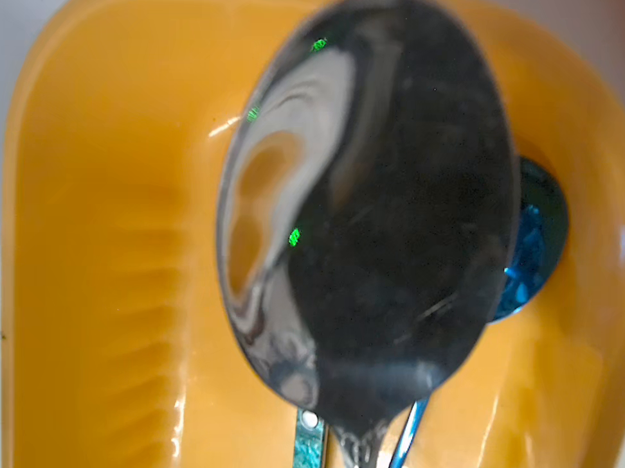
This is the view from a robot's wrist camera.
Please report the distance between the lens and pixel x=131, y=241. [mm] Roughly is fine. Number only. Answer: 169
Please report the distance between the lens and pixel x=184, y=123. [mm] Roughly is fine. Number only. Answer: 164
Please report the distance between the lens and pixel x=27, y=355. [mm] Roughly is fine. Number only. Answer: 143
